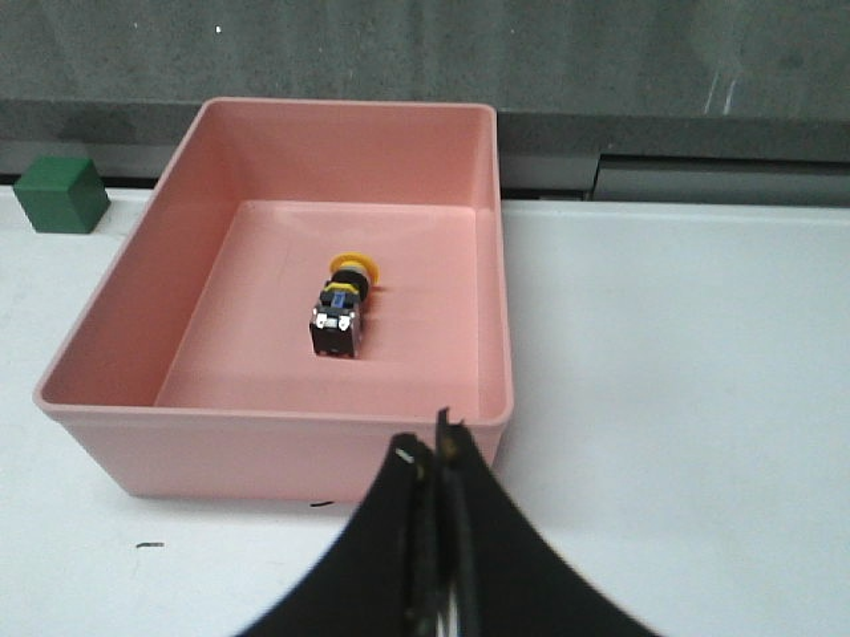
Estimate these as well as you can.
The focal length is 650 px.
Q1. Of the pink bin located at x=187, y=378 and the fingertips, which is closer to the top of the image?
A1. The pink bin located at x=187, y=378.

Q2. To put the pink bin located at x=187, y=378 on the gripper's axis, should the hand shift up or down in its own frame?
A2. Down.

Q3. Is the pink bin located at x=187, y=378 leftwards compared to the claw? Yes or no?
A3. yes

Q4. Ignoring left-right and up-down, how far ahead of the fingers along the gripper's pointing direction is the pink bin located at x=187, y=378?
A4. About 30.9 cm.

